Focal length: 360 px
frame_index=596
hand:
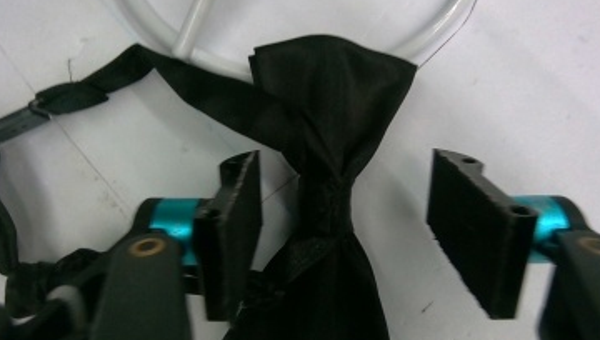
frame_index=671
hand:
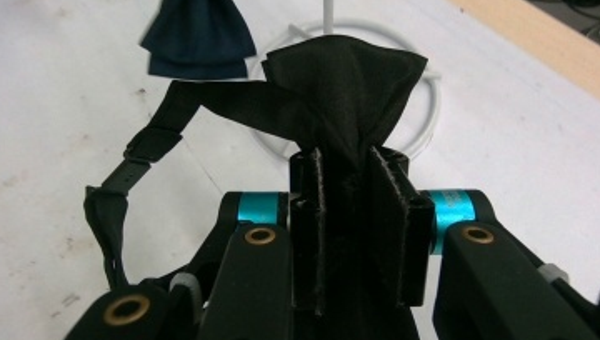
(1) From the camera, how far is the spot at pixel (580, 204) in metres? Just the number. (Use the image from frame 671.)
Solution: 0.212
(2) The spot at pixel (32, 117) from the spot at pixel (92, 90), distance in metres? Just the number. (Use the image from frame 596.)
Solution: 0.019
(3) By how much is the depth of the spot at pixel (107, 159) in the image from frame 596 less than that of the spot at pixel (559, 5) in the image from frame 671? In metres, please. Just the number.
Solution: 1.085
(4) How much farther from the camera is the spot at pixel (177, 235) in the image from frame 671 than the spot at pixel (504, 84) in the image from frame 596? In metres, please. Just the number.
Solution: 0.103
